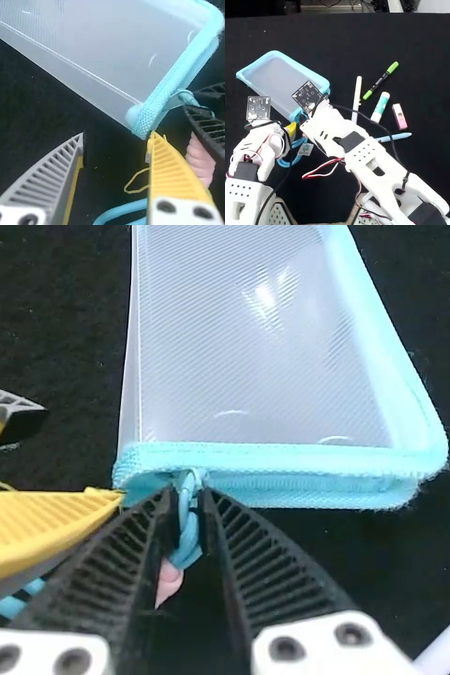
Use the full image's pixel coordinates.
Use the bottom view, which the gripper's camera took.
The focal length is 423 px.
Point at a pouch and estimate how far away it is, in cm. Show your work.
Position in the image: (254, 366)
Edges: (125, 363), (414, 368)
Span in the image = √((414 − 125)² + (368 − 363)²) = 289 px
True span ≈ 14.9 cm
Distance from the camera = focal length × true span ÷ span in the image = 423 × 14.9 ÷ 289 = 21.8 cm
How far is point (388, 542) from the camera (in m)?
0.209
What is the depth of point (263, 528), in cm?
10.9
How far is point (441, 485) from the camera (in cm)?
22.1
